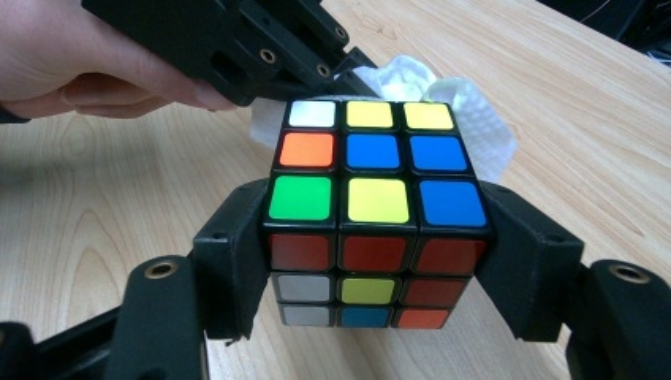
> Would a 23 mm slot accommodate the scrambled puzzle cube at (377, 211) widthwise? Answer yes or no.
no
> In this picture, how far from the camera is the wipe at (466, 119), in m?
0.129
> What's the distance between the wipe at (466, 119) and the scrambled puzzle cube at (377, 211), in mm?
72
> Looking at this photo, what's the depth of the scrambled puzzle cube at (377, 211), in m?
0.078
